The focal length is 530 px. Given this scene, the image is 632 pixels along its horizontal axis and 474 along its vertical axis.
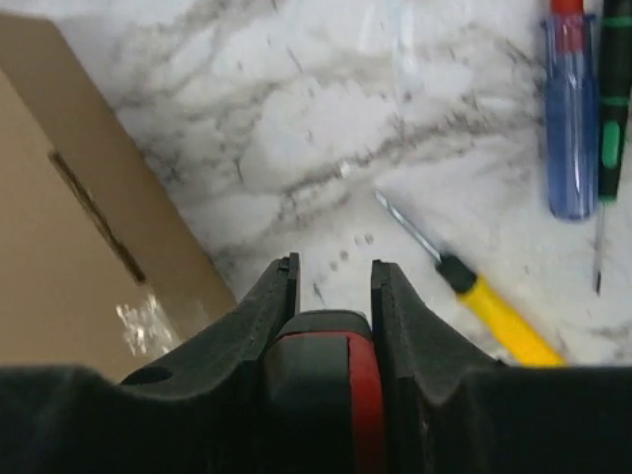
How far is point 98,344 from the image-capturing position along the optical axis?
0.747 feet

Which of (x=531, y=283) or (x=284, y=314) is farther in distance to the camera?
(x=531, y=283)

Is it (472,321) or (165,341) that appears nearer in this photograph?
(165,341)

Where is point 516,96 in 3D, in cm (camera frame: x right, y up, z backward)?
(9.7, 6.7, -24.4)

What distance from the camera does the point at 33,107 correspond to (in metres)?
0.204

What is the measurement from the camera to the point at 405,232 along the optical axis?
26.8 cm

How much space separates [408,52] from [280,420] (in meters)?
0.203

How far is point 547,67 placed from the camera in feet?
0.773

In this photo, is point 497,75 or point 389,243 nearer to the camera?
point 497,75

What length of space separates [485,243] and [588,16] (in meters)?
0.116

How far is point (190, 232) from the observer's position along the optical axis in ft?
0.901

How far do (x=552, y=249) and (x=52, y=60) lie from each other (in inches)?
9.89

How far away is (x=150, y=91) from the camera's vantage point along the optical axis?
0.257m

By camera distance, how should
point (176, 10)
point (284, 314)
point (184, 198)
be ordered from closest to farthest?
point (284, 314) → point (176, 10) → point (184, 198)

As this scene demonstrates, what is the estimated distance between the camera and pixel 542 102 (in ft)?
0.802

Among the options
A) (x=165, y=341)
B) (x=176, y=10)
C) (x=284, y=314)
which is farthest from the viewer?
(x=176, y=10)

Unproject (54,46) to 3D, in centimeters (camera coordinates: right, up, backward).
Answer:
(-11.6, 8.5, -24.0)

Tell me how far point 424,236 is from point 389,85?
0.077 m

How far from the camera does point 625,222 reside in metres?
0.258

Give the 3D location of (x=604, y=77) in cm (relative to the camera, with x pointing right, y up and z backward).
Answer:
(13.2, 7.3, -22.7)

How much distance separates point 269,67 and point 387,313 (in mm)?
179

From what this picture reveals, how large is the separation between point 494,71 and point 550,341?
5.80 inches

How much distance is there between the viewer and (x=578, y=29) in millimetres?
218
